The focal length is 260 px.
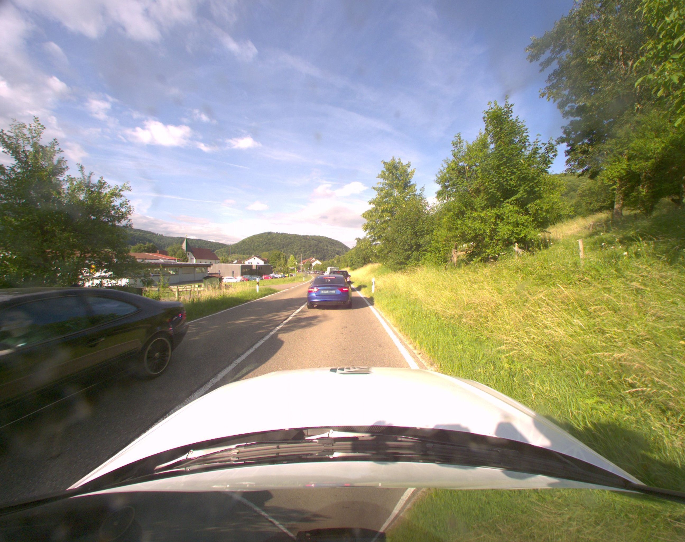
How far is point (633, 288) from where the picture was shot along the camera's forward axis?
4517mm

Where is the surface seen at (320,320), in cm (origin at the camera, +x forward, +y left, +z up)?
(805, 83, -156)

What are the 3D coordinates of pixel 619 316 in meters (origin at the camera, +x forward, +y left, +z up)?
(3.78, -4.01, -0.69)

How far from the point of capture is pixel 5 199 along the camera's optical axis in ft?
20.3

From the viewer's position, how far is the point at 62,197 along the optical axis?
6.14m

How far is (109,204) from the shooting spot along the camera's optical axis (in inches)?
260

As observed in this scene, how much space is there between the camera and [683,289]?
415 centimetres

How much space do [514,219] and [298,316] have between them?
932 cm

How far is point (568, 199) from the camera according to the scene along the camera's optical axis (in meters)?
11.9

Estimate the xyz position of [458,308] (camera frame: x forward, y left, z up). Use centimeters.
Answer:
(683, -295, -104)

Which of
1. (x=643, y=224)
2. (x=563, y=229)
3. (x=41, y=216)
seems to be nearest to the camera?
(x=41, y=216)

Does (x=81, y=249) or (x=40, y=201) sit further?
(x=81, y=249)

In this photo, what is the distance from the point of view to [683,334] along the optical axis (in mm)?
3149

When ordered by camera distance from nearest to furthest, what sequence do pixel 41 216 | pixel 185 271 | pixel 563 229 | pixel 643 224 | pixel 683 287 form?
pixel 683 287 → pixel 41 216 → pixel 643 224 → pixel 563 229 → pixel 185 271

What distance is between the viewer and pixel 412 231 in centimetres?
2308

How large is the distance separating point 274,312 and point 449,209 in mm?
9248

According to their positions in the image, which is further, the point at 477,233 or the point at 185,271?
the point at 185,271

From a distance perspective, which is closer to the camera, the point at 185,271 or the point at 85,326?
the point at 85,326

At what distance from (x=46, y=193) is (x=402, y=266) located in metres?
22.2

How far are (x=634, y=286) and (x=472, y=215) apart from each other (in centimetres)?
732

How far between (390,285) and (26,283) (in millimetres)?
15221

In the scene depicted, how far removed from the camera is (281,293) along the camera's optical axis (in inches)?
691

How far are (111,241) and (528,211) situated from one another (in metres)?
15.4
